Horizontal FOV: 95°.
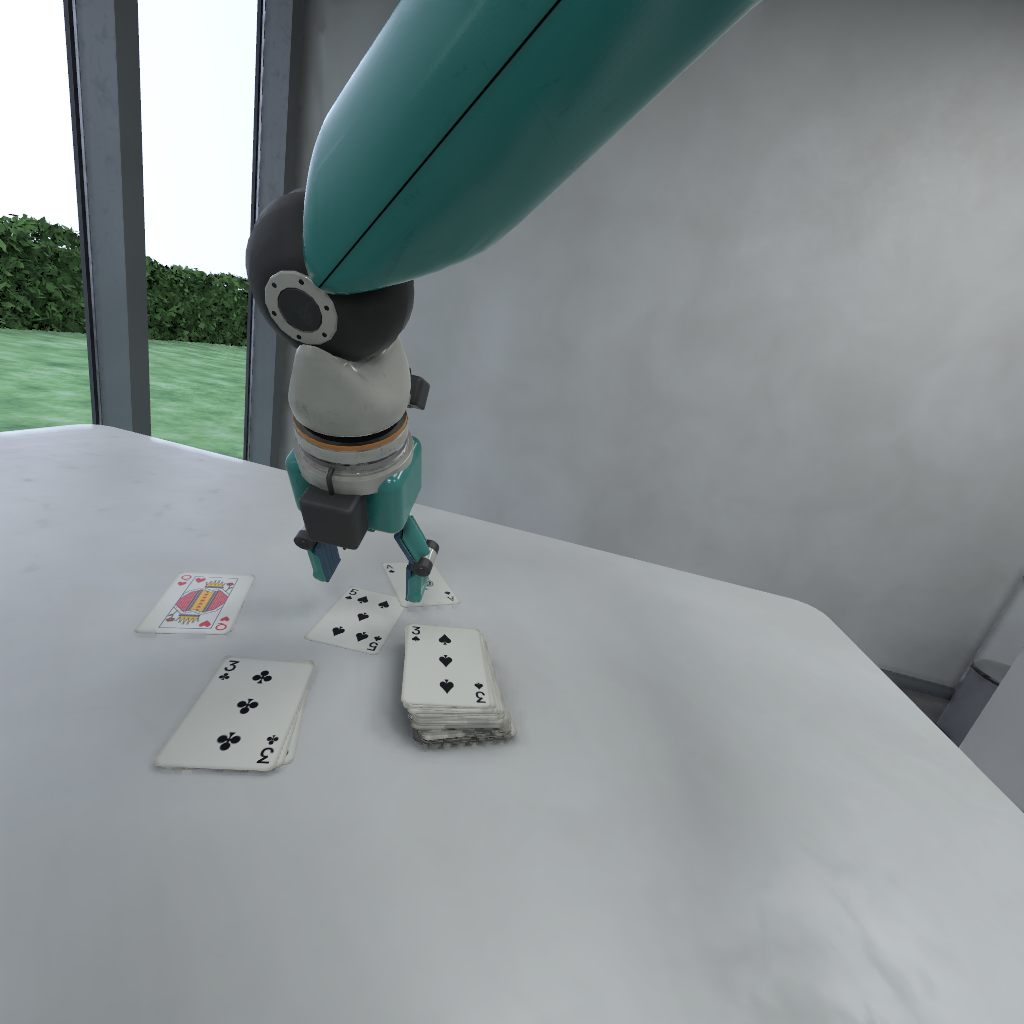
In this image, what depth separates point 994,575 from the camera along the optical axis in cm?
216.9

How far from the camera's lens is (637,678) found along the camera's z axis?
0.395 metres

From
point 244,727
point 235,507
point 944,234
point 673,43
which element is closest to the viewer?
point 673,43

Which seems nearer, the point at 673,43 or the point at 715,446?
the point at 673,43

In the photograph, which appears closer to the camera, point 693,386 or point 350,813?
point 350,813

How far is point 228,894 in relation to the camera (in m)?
0.193

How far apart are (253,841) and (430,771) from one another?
90 mm

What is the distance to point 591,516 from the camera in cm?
237.5

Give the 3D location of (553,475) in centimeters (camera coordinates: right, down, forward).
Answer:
(20.8, -18.3, 234.4)

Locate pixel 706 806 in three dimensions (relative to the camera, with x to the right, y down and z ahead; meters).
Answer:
(0.119, 0.180, 0.286)

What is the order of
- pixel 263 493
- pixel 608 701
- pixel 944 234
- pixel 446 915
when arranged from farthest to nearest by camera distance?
1. pixel 944 234
2. pixel 263 493
3. pixel 608 701
4. pixel 446 915

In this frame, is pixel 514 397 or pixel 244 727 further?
pixel 514 397

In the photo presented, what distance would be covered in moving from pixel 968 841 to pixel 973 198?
8.310 ft

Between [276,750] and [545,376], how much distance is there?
2124 millimetres

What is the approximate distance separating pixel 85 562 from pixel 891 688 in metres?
0.749

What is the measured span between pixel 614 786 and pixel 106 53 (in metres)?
2.134

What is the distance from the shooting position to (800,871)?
25.8 cm

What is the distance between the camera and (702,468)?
7.309 feet

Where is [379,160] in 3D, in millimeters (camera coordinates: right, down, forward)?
(-43, -115, 153)

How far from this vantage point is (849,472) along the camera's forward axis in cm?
213.7

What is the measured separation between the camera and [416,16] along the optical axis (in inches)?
5.29

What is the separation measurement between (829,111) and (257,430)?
2819 millimetres

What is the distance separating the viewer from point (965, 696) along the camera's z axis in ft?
6.415
